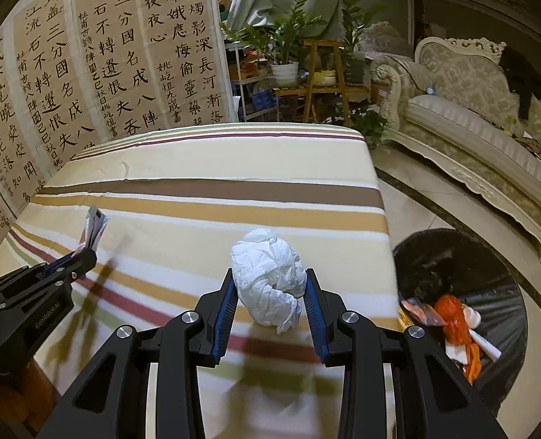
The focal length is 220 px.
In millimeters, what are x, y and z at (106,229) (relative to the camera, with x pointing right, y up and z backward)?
(-197, -12, -216)

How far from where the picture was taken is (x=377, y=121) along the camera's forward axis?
121.8cm

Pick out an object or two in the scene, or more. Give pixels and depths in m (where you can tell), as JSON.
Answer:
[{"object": "black-lined trash bin", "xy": [495, 276]}, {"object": "ornate cream sofa", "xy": [470, 124]}, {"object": "crumpled white paper ball", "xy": [269, 273], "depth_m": 0.098}]

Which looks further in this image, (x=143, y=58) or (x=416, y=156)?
(x=416, y=156)

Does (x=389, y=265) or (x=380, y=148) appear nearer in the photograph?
(x=389, y=265)

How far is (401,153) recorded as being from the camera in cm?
140.1

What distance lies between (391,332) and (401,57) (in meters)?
2.74

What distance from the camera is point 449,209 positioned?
3.283 ft

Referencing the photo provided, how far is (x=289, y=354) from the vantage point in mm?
120

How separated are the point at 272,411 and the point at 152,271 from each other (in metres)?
0.15

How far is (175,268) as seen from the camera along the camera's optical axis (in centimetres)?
17.3

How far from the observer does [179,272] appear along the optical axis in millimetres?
170

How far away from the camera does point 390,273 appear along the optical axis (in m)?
0.15

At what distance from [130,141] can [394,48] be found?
3.66m

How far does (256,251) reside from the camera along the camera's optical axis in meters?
0.11

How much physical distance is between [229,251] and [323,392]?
0.421ft

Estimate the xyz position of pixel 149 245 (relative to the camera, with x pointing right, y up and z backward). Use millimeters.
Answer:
(-118, -25, -194)

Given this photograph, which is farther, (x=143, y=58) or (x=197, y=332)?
(x=143, y=58)
